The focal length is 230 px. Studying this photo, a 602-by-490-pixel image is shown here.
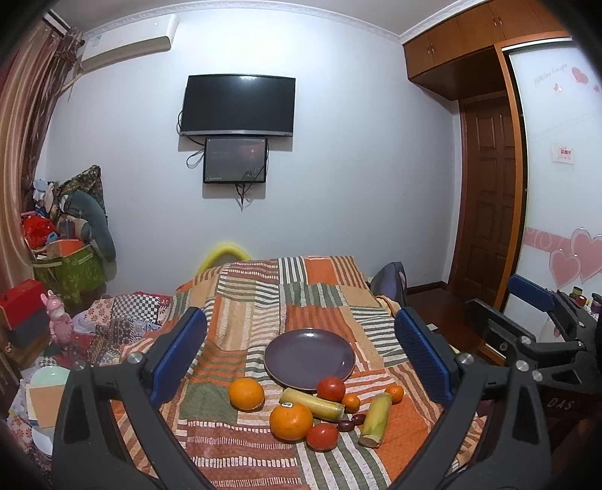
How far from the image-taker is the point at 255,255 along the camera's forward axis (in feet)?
5.15

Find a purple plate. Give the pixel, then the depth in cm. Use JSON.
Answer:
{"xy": [309, 359], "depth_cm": 46.0}

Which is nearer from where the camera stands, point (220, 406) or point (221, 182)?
point (220, 406)

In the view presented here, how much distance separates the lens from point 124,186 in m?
1.20

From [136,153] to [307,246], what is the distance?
4.597ft

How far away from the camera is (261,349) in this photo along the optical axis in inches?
18.66

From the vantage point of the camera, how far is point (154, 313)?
0.78 m

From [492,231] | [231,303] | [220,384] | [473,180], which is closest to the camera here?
[220,384]

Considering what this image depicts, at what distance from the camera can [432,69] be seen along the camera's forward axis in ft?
4.13

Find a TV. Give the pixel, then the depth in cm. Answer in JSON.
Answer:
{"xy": [238, 104], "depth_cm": 123.3}

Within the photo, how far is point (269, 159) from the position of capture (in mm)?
1447

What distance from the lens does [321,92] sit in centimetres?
141.8

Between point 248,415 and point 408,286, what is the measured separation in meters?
2.10

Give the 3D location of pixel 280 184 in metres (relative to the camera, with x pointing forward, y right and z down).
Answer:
(1.506, -0.144, -0.390)

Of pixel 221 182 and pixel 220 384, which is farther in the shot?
pixel 221 182

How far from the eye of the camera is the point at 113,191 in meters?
1.17

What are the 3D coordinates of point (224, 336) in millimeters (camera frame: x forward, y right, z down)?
(510, -188, 226)

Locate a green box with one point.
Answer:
[69, 271]

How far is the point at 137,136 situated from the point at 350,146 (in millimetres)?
1527

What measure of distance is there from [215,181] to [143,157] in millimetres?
567
